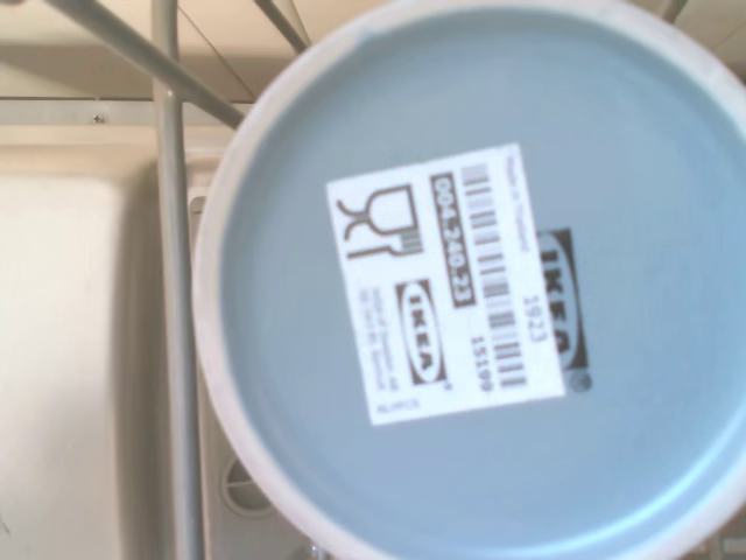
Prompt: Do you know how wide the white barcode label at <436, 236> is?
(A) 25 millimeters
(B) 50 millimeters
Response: A

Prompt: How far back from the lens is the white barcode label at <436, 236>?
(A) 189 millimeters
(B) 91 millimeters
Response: B

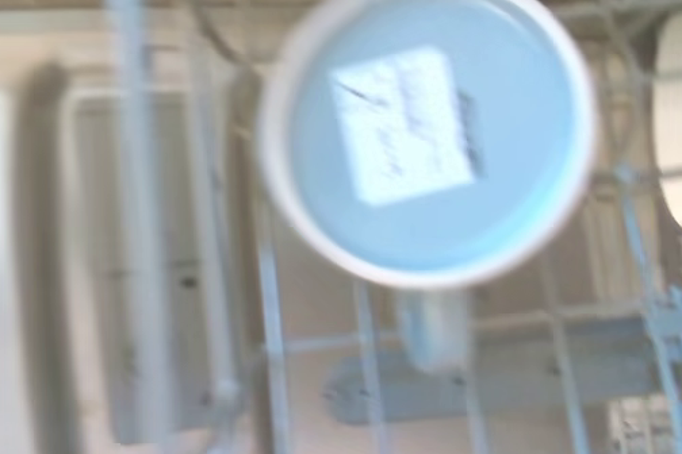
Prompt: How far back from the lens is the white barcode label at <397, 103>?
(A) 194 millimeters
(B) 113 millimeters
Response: A

